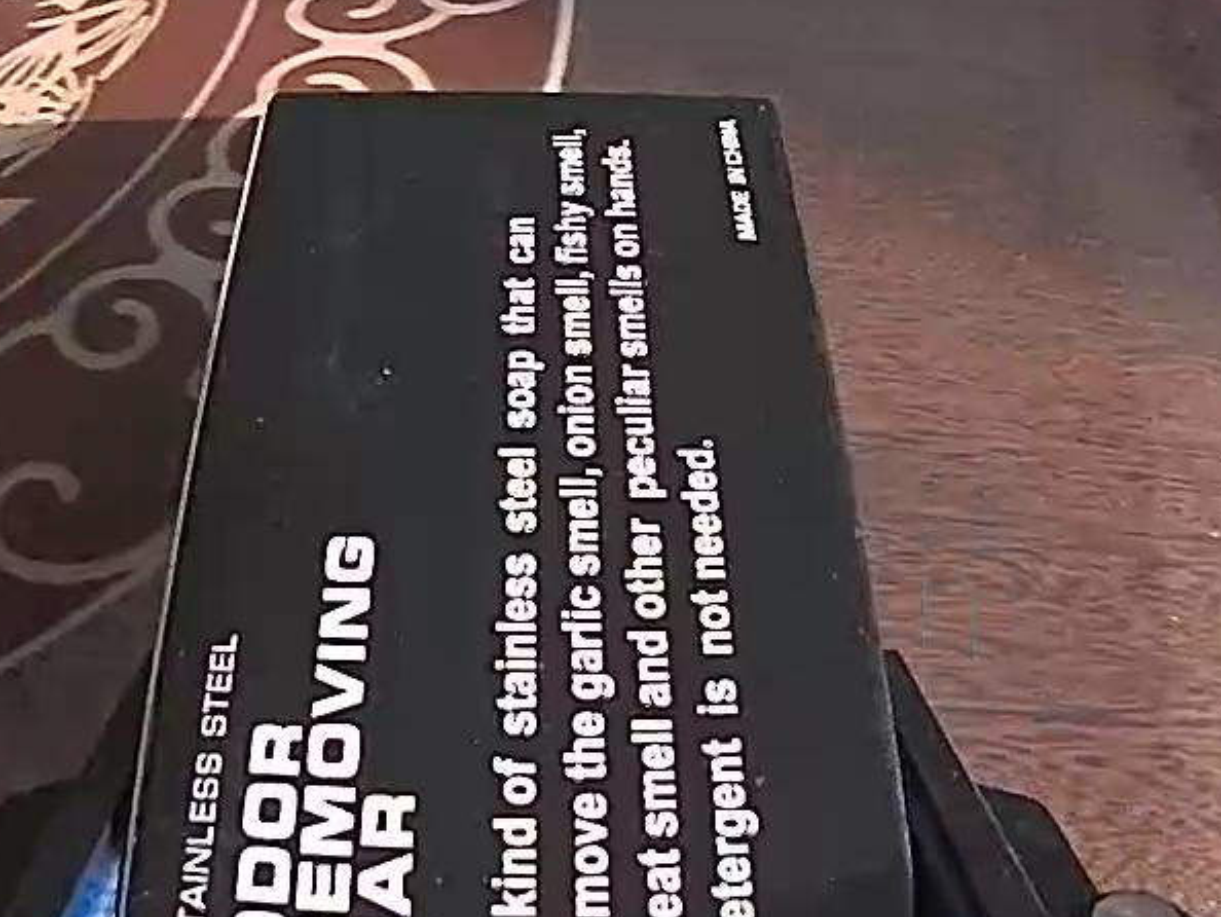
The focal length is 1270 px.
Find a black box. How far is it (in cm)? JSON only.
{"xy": [521, 722], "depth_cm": 9.1}
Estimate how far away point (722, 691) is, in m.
0.093
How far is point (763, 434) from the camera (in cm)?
10.9
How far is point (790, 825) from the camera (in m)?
0.085
